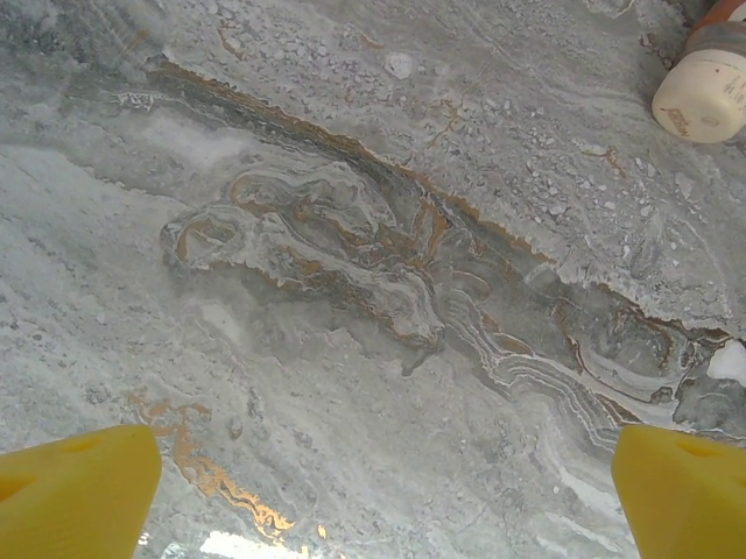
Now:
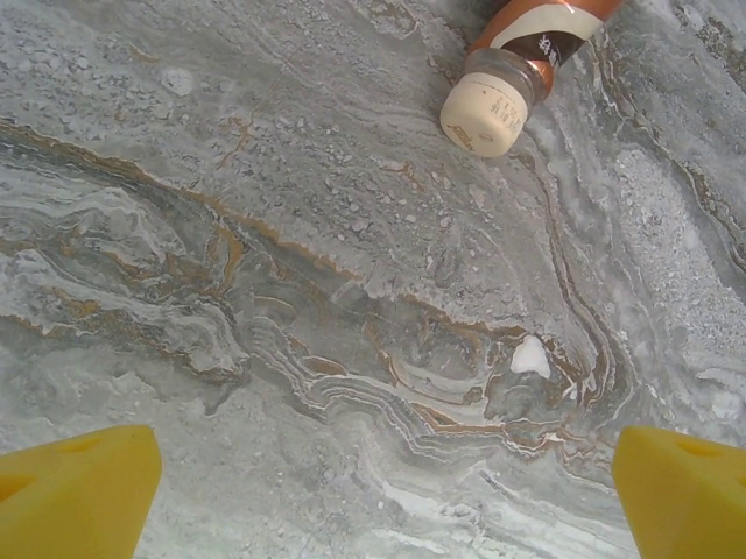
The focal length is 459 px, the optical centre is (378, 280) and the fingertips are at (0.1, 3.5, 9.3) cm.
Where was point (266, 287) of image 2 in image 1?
[464, 262]
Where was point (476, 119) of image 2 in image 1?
[702, 101]
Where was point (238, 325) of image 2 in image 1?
[436, 296]
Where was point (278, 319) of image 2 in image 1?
[472, 294]
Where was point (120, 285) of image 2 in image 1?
[339, 250]
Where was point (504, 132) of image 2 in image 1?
[735, 114]
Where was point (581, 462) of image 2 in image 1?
out of view
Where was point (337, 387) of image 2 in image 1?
[523, 366]
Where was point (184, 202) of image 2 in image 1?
[397, 177]
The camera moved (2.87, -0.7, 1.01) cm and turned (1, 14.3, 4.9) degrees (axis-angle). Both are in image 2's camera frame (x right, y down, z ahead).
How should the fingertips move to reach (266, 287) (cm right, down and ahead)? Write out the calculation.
Same point in image 1: (464, 262)
Lens distortion: small
Without the rotation = (464, 262) rotated by (-1, -14.3, -4.9) degrees = (347, 268)
Shift in x = 347 − 266 = 81 px
Pixels from centre = 347 − 378 = -31 px
Depth = (focal length × move right − pixels from centre × move ahead) ÷ shift = (459 × 2.87 − (-31) × 1.01) ÷ 81 = (1317.33 − (-31.31)) ÷ 81 = 1348.64 ÷ 81 = 16.6 cm
Right of the camera = (x − centre x) × depth ÷ focal length = (266 − 378) × 16.6 ÷ 459 = -4.1 cm
Down from the camera = (y − centre y) × depth ÷ focal length = (287 − 280) × 16.6 ÷ 459 = 0.3 cm
Offset = (right, down, depth) − fingertips = (-4.1, 0.3, 16.6) − (0.1, 3.5, 9.3) = (-4.2, -3.2, 7.3) cm
Would closing now pinch that exact spot? no
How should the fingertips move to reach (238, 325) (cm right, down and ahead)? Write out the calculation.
Same point in image 1: (436, 296)
Lens distortion: small
Without the rotation = (436, 296) rotated by (-1, -14.3, -4.9) degrees = (322, 304)
Shift in x = 322 − 238 = 84 px
Pixels from centre = 322 − 378 = -56 px
Depth = (focal length × move right − pixels from centre × move ahead) ÷ shift = (459 × 2.87 − (-56) × 1.01) ÷ 84 = (1317.33 − (-56.56)) ÷ 84 = 1373.89 ÷ 84 = 16.4 cm
Right of the camera = (x − centre x) × depth ÷ focal length = (238 − 378) × 16.4 ÷ 459 = -5.0 cm
Down from the camera = (y − centre y) × depth ÷ focal length = (325 − 280) × 16.4 ÷ 459 = 1.6 cm
Offset = (right, down, depth) − fingertips = (-5.0, 1.6, 16.4) − (0.1, 3.5, 9.3) = (-5.1, -1.9, 7.1) cm
Would closing now pinch that exact spot? no
